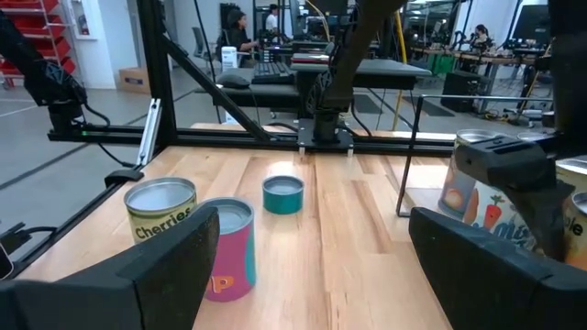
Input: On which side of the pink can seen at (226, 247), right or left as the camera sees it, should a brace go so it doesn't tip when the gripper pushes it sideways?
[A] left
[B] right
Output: [A]
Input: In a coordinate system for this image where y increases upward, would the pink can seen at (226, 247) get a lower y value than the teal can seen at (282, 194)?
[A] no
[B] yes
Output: [B]
